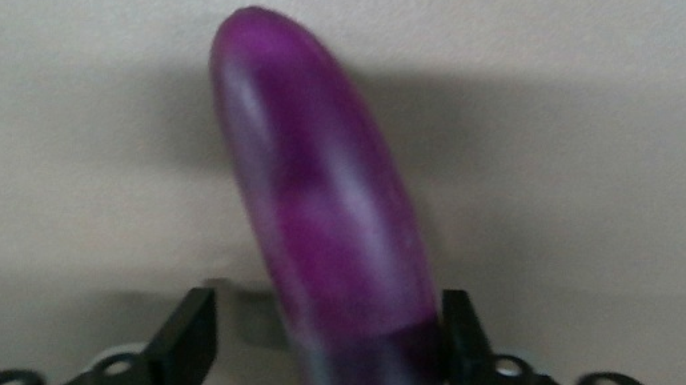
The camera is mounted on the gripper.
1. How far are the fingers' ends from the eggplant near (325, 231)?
My estimate: 5.5 centimeters.
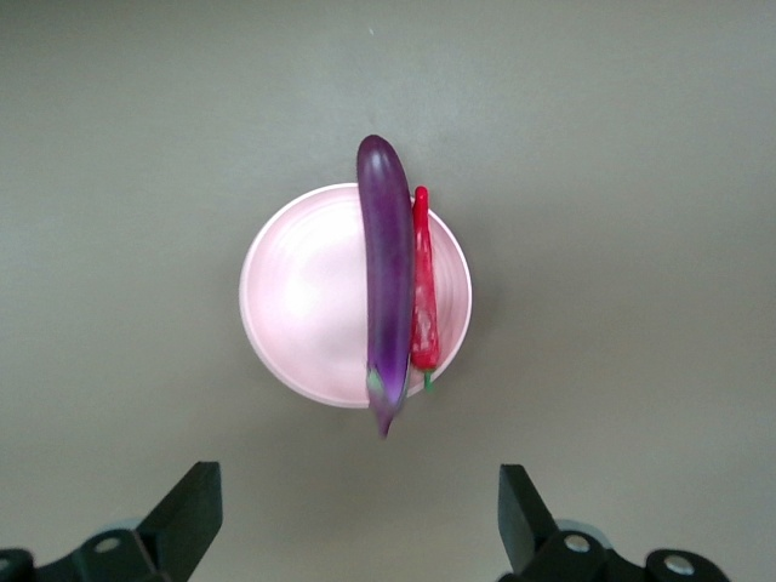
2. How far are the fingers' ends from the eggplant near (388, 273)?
My estimate: 21.9 centimeters.
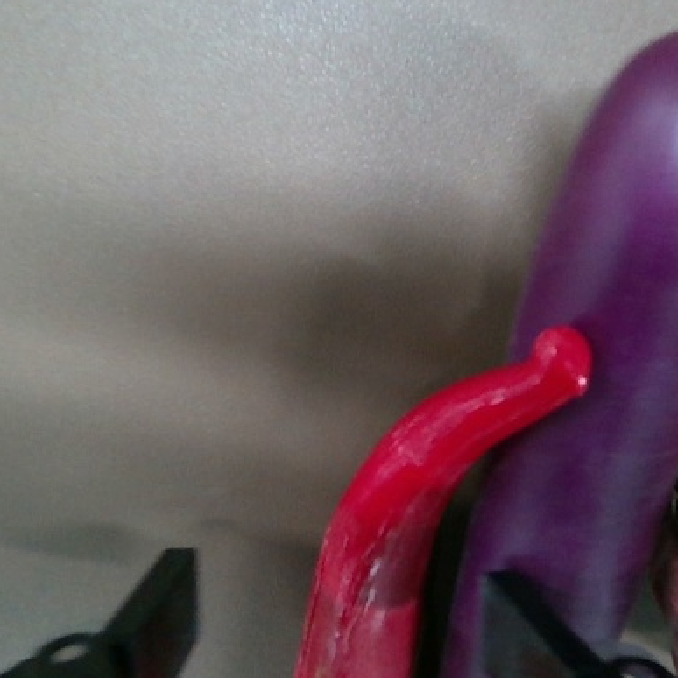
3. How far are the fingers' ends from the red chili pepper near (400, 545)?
My estimate: 3.1 centimeters.
